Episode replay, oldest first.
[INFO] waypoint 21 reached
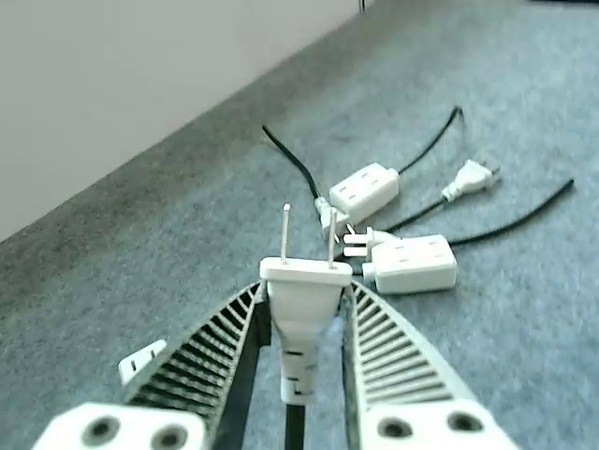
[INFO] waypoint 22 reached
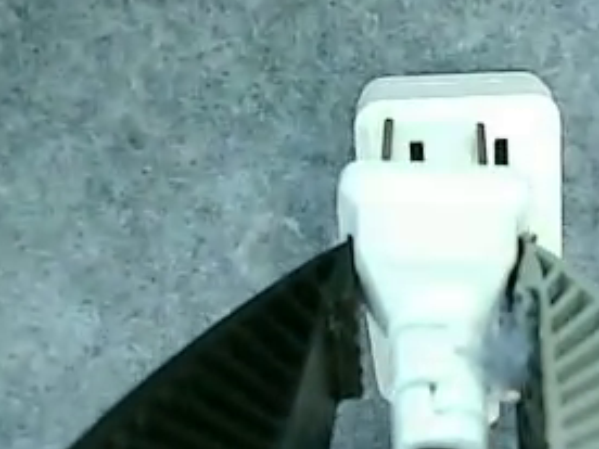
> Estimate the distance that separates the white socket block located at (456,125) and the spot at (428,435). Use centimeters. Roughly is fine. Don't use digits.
five centimetres
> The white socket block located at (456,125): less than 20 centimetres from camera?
yes
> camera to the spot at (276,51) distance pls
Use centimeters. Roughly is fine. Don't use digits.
sixteen centimetres
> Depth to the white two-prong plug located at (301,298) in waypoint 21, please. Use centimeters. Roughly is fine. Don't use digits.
eleven centimetres
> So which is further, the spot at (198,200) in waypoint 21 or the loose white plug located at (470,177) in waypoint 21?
the spot at (198,200) in waypoint 21
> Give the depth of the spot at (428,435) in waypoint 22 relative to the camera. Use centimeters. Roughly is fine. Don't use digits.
twelve centimetres
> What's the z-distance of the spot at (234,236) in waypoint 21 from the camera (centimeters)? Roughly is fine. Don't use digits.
thirty-four centimetres
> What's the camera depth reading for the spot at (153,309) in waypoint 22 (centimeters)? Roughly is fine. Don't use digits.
seventeen centimetres
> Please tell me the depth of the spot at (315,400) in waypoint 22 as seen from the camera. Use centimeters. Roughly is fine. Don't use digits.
eleven centimetres
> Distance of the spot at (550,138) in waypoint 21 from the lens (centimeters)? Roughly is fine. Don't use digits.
thirty-five centimetres
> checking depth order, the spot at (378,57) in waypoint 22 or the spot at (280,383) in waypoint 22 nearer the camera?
the spot at (280,383) in waypoint 22
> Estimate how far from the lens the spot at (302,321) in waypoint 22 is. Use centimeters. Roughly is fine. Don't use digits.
twelve centimetres
